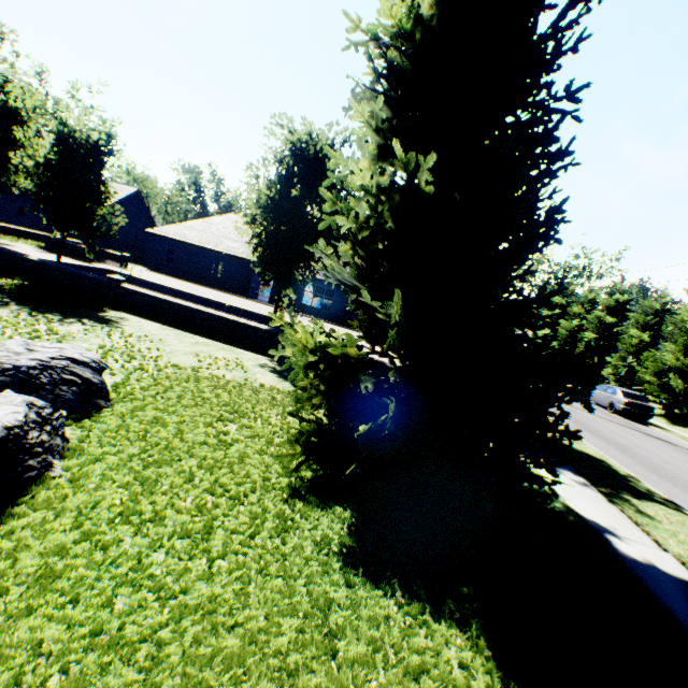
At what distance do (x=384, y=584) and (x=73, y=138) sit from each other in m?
17.1

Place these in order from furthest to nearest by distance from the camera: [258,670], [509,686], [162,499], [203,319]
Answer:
[203,319]
[162,499]
[509,686]
[258,670]

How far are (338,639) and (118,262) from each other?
30767 millimetres

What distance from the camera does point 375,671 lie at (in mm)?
2334

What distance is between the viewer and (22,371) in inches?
166

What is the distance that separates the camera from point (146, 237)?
4197cm

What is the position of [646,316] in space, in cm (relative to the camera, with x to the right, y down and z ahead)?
(2585, -234, 2939)

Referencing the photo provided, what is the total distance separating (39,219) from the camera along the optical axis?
3472cm

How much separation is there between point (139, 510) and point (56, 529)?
0.58 m

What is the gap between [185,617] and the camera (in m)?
2.38

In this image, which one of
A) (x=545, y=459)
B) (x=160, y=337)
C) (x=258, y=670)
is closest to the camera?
(x=258, y=670)

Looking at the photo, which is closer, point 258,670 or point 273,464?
point 258,670

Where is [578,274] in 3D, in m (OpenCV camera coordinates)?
(39.45, -11.65, 57.78)

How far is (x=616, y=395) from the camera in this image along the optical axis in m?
21.6

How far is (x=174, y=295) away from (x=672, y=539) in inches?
964

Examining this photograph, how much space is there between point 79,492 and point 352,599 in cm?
266

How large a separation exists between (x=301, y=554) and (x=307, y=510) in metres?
0.65

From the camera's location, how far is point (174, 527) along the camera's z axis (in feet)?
10.4

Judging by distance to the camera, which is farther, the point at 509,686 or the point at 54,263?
the point at 54,263

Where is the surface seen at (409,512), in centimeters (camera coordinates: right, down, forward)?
(81, 209, 427)

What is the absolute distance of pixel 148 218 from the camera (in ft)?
136

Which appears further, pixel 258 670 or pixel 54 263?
pixel 54 263

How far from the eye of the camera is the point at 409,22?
16.3ft
